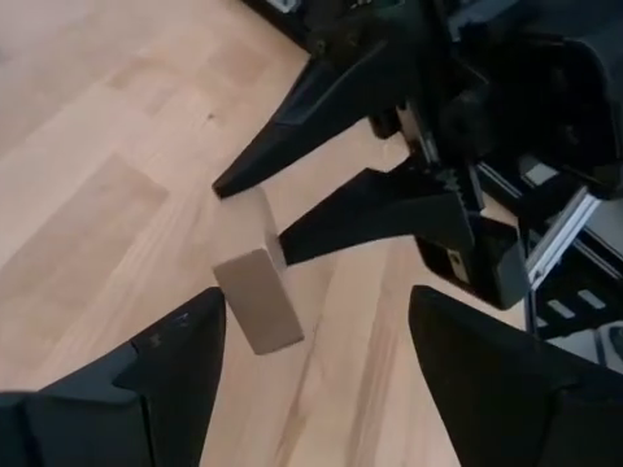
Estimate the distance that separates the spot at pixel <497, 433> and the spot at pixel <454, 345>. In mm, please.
17 mm
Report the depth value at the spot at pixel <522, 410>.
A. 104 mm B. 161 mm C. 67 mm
C
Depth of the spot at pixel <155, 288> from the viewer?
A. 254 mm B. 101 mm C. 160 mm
A
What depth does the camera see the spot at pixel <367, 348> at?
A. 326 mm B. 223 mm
A
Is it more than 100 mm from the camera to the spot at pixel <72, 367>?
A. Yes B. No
A
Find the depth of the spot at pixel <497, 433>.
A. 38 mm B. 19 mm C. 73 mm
C
